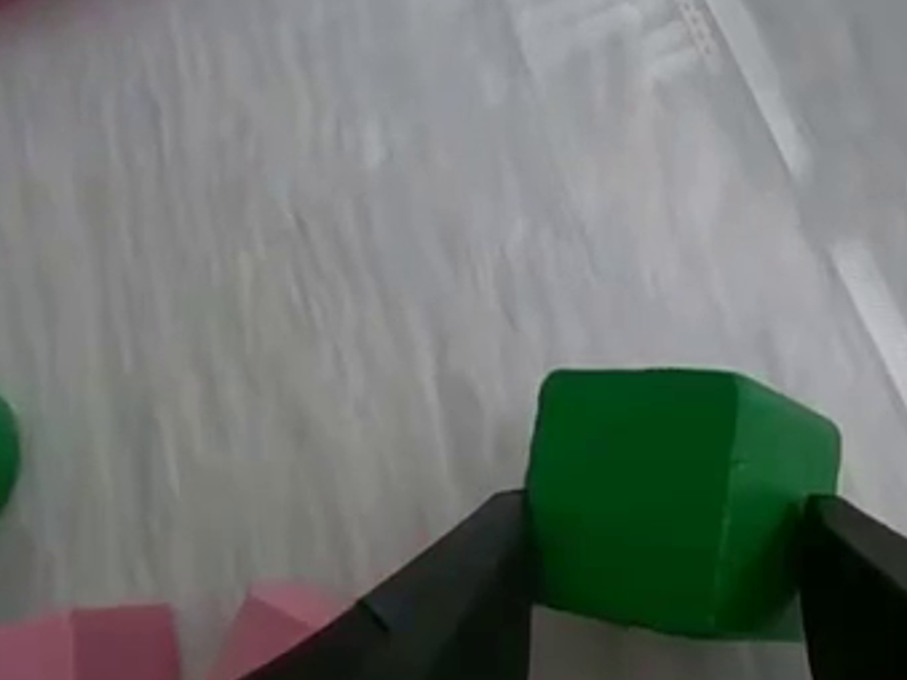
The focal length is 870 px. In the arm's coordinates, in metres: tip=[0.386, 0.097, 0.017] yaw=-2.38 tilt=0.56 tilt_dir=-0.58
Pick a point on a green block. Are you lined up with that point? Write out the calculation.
Green block: pixel (680, 493)
Where the gripper would land: (668, 535)
Gap right in the image ≈ 0.001 m
Gap up in the image ≈ 0.004 m
Image right, in the arm's axes = (cos(yaw), sin(yaw)) = (cos(-2.38), sin(-2.38)) = (-0.724, -0.690)
Image up, in the arm's axes = (-sin(yaw), cos(yaw)) = (0.690, -0.724)
Move = gap right × image right + gap up × image up = 0.001 × (-0.724, -0.690) + 0.004 × (0.690, -0.724) = (0.002, -0.004) m
Goal = tip + move = (0.386, 0.097) + (0.002, -0.004) = (0.388, 0.093) m
Length of the move = √(0.002² + (-0.004)²) = 0.004 m
Lined up (within 0.02 m)? 0.004 < 0.02, so yes
